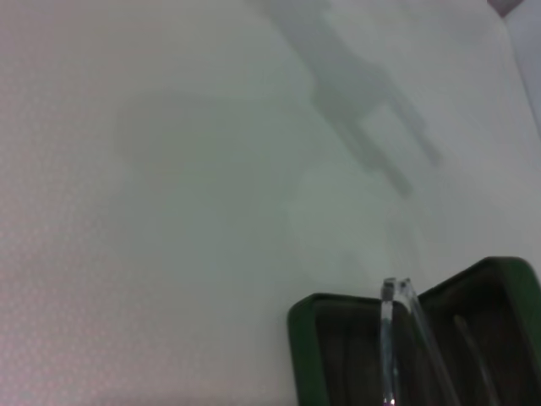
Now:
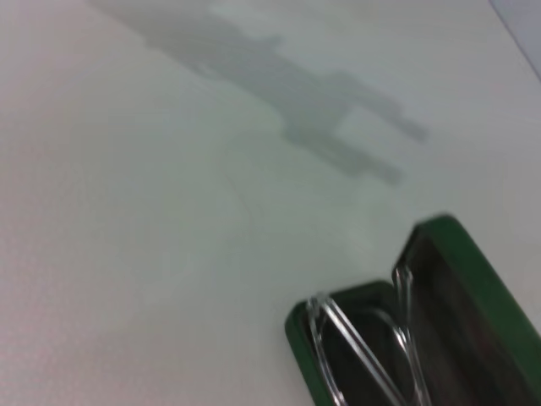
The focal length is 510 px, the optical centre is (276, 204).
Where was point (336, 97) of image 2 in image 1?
[374, 94]
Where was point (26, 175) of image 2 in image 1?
[37, 28]
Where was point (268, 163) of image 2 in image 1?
[300, 132]
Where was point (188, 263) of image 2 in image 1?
[196, 206]
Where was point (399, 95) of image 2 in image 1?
[429, 118]
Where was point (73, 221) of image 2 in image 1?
[79, 105]
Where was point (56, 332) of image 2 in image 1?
[24, 230]
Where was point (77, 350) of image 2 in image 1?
[45, 261]
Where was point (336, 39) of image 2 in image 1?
[384, 38]
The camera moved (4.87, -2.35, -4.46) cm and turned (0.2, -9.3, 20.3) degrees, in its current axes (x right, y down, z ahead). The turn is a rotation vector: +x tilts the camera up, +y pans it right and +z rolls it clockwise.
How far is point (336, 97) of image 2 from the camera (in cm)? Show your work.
In image 1: (374, 94)
Lens distortion: small
Corrected for the turn = (374, 94) rotated by (-0.2, 9.3, -20.3) degrees = (415, 49)
Disparity in x = 415 - 336 = 79 px
Pixels from centre = 415 - 276 = 139 px
Depth = (focal length * move right - pixels from centre * move ahead) / disparity = (510 * 4.87 - 139 * (-4.46)) / 79 = (2483.7 - (-619.94)) / 79 = 3103.64 / 79 = 39.3 cm
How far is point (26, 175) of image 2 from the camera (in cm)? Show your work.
In image 1: (37, 28)
Lens distortion: small
Corrected for the turn = (37, 28) rotated by (-0.2, 9.3, -20.3) degrees = (89, 115)
Disparity in x = 89 - 26 = 63 px
Pixels from centre = 89 - 276 = -187 px
Depth = (focal length * move right - pixels from centre * move ahead) / disparity = (510 * 4.87 - (-187) * (-4.46)) / 63 = (2483.7 - 834.02) / 63 = 1649.68 / 63 = 26.2 cm
